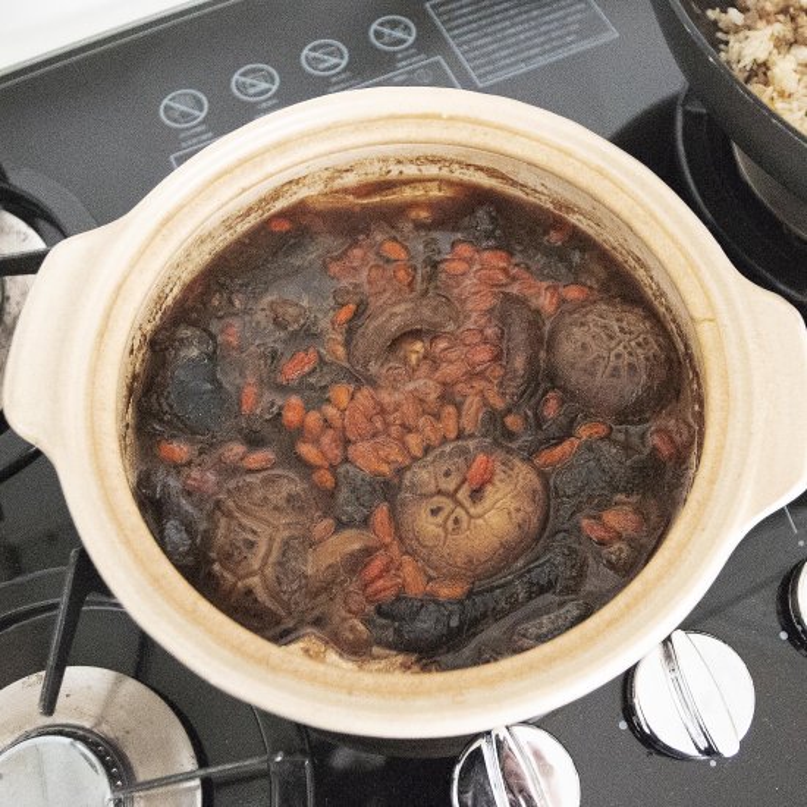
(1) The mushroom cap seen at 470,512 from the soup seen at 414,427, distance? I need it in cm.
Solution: 4.3
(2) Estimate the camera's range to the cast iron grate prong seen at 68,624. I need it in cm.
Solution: 47.4
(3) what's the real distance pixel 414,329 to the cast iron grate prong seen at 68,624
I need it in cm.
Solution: 16.4
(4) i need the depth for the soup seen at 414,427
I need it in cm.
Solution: 49.4
